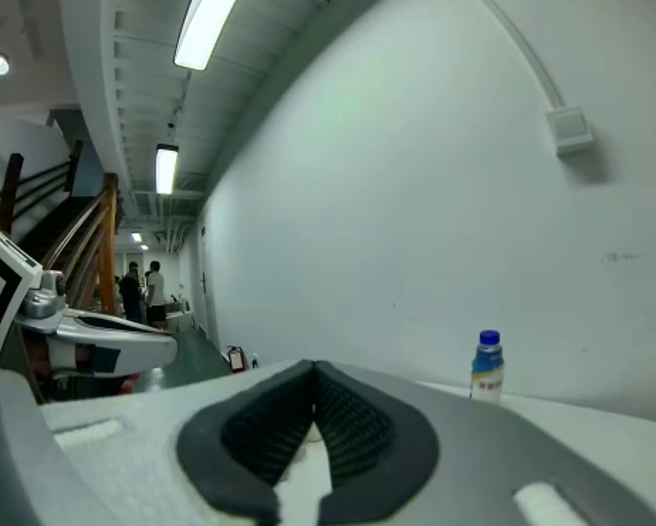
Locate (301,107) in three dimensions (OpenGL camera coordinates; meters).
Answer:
(-0.135, 0.848, -1.007)

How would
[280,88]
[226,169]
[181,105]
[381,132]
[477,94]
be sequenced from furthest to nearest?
[226,169]
[181,105]
[280,88]
[381,132]
[477,94]

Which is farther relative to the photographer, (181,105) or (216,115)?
(216,115)

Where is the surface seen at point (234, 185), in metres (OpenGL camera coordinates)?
(-0.877, 0.733, -1.854)

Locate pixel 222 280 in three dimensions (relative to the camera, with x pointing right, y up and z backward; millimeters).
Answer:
(-1211, -211, -2300)

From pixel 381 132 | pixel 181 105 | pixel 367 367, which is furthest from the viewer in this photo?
pixel 181 105

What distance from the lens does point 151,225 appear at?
3.646m

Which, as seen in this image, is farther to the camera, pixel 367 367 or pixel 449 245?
pixel 367 367

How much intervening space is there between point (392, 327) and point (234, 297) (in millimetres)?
1665

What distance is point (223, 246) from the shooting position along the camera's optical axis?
7.115 feet

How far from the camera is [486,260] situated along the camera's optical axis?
473mm

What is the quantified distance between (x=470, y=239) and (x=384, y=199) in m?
0.302

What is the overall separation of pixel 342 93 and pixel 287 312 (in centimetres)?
113.6

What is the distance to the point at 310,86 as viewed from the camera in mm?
944

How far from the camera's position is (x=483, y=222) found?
1.545 ft

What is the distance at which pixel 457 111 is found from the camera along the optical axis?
1.549 ft

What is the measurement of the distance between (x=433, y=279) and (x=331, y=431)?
578 mm

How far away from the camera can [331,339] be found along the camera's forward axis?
920 mm

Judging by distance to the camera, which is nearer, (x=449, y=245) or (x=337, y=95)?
(x=449, y=245)

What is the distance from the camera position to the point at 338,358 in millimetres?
888

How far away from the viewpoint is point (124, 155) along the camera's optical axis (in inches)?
70.96

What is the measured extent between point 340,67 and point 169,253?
5063mm

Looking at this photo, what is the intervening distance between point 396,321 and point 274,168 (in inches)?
43.89
